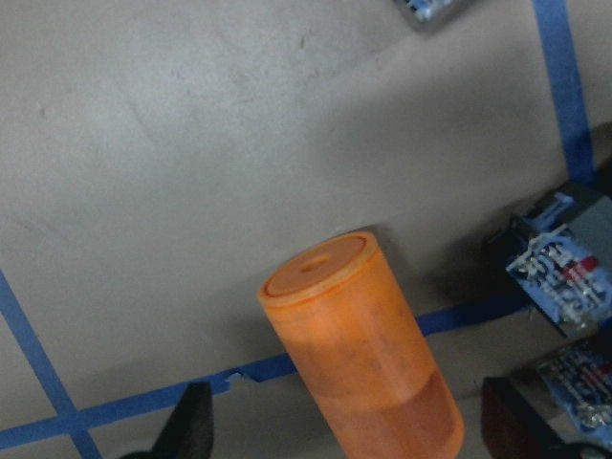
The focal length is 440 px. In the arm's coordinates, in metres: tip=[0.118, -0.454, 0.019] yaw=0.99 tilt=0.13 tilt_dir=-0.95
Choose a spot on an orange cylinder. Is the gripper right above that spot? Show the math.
Orange cylinder: pixel (337, 308)
Where the gripper would land: (342, 390)
Gap right in the picture ≈ -0.002 m
Gap up in the picture ≈ 0.038 m
Picture right, in the arm's axes = (cos(yaw), sin(yaw)) = (cos(0.99), sin(0.99)) = (0.549, 0.836)
Picture up, in the arm's axes = (-sin(yaw), cos(yaw)) = (-0.836, 0.549)
Move = gap right · picture right + gap up · picture up = -0.002 · (0.549, 0.836) + 0.038 · (-0.836, 0.549) = (-0.033, 0.019) m
New position = tip + move = (0.118, -0.454) + (-0.033, 0.019) = (0.085, -0.435) m
Length of the move = √((-0.033)² + 0.019²) = 0.038 m
Lined up (within 0.02 m)? 0.038 ≥ 0.02, so no
